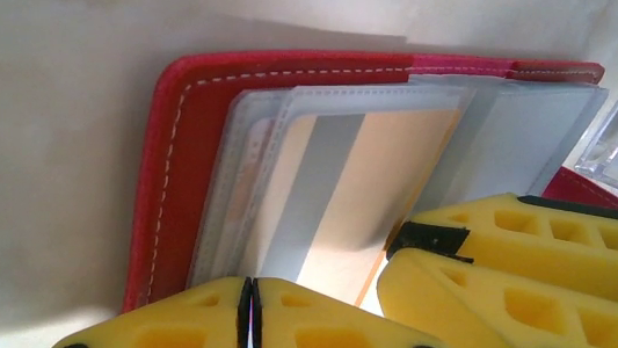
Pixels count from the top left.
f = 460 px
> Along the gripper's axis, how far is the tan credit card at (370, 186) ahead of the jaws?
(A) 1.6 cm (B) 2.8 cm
A
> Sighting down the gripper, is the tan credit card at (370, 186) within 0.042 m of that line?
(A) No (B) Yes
B
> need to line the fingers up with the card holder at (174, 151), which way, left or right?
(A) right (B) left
B
